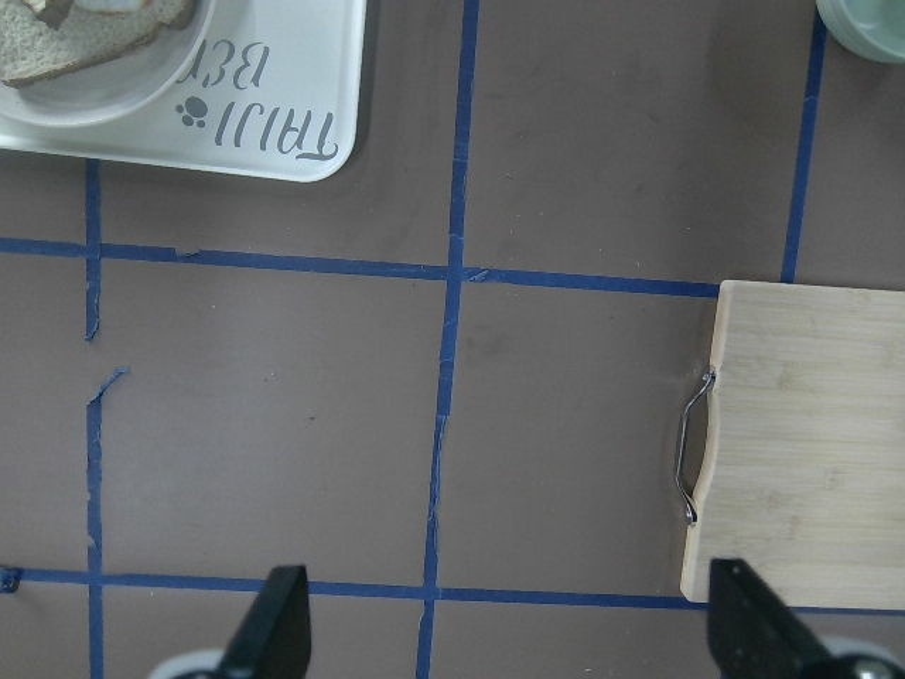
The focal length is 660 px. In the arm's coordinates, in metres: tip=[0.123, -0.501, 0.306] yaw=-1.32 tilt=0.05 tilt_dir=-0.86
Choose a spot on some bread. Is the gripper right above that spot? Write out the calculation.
Bread: at (36, 53)
Going straight down, the gripper lands at: (454, 382)
Offset right in the picture ≈ -0.256 m
Offset up in the picture ≈ 0.219 m
Picture right, in the arm's axes = (cos(yaw), sin(yaw)) = (cos(-1.32), sin(-1.32)) = (0.248, -0.969)
Picture up, in the arm's axes = (-sin(yaw), cos(yaw)) = (0.969, 0.248)
Move = offset right × picture right + offset up × picture up = -0.256 × (0.248, -0.969) + 0.219 × (0.969, 0.248) = (0.149, 0.302) m
Target = tip + move = (0.123, -0.501) + (0.149, 0.302) = (0.272, -0.199) m
Length of the move = √(0.149² + 0.302²) = 0.337 m
Lined up (within 0.02 m)? 0.337 ≥ 0.02, so no
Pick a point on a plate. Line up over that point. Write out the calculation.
Plate: at (102, 92)
Going straight down, the gripper lands at: (454, 382)
Offset right in the picture ≈ -0.225 m
Offset up in the picture ≈ 0.200 m
Picture right, in the arm's axes = (cos(yaw), sin(yaw)) = (cos(-1.32), sin(-1.32)) = (0.248, -0.969)
Picture up, in the arm's axes = (-sin(yaw), cos(yaw)) = (0.969, 0.248)
Move = offset right × picture right + offset up × picture up = -0.225 × (0.248, -0.969) + 0.200 × (0.969, 0.248) = (0.138, 0.268) m
Target = tip + move = (0.123, -0.501) + (0.138, 0.268) = (0.261, -0.233) m
Length of the move = √(0.138² + 0.268²) = 0.301 m
Lined up before moving (within 0.02 m)? 0.301 ≥ 0.02, so no
